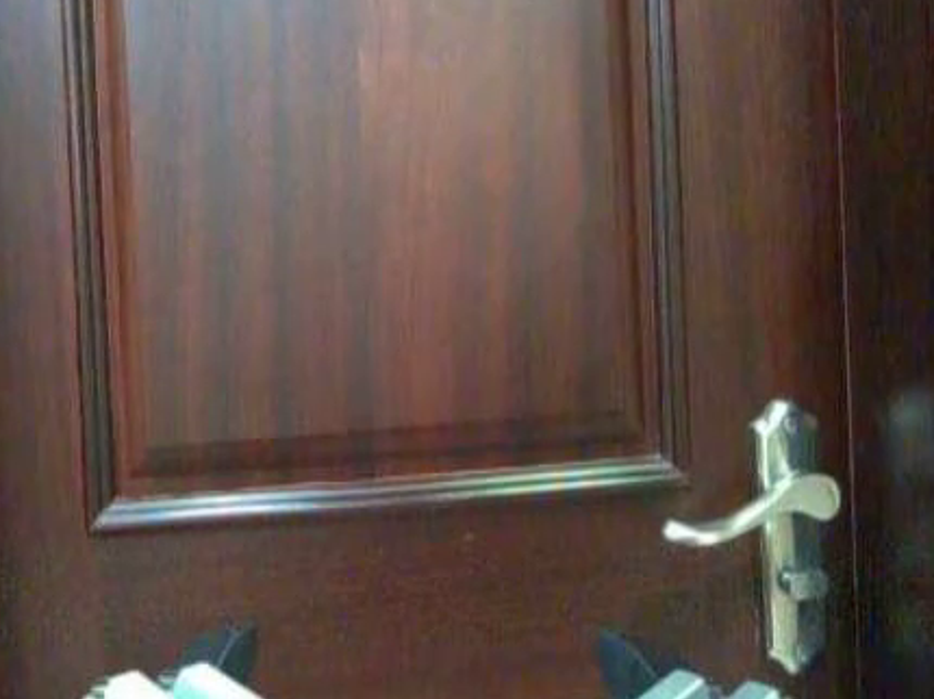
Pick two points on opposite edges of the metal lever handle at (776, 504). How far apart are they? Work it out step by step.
True size ~ 11.6 cm
Edge pixels: (662, 531), (840, 490)
Size in the image = sqrt((840 - 662)**2 + (531 - 490)**2) = 183 px
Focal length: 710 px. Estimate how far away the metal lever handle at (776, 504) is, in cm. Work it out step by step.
Depth = focal length * true size / size in the image = 710 * 11.6 / 183 = 45.0 cm
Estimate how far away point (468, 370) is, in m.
0.517
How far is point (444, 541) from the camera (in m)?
0.516
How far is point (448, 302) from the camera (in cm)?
51.7
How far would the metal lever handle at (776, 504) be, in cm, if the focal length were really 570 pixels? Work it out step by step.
Depth = focal length * true size / size in the image = 570 * 11.6 / 183 = 36.1 cm
